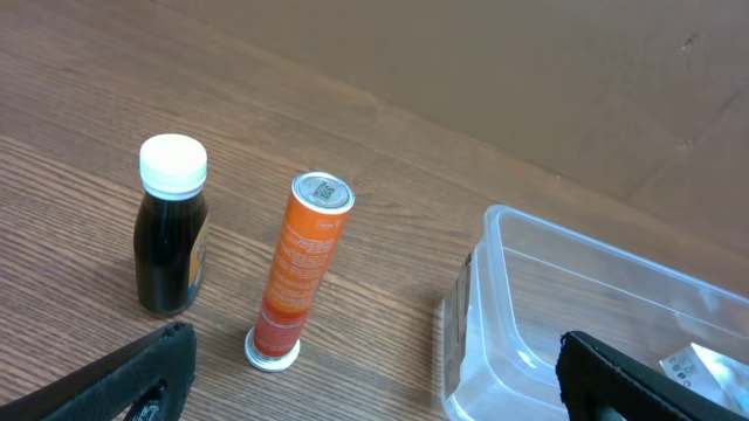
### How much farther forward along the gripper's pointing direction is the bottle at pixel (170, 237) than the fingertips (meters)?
0.096 m

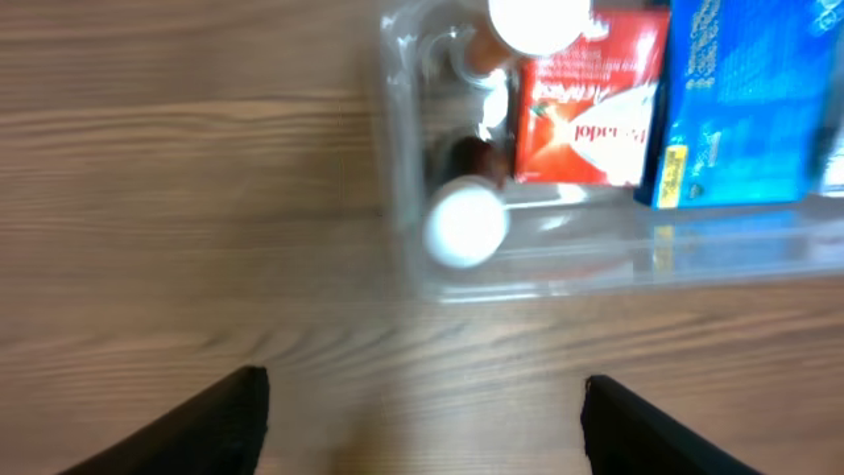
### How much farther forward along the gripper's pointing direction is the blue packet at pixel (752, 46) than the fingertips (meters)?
0.162 m

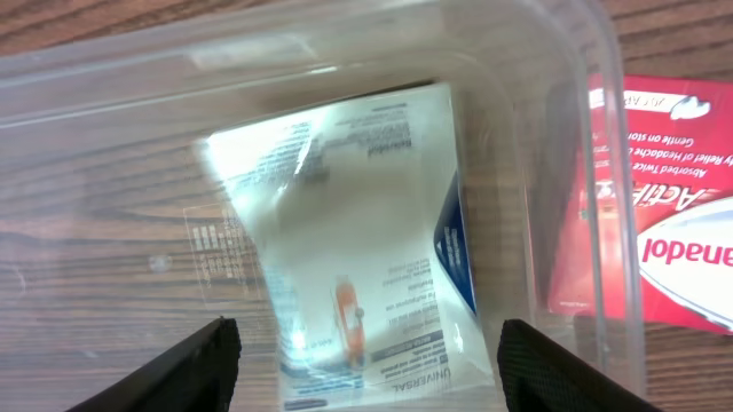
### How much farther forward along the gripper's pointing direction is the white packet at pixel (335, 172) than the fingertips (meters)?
0.043 m

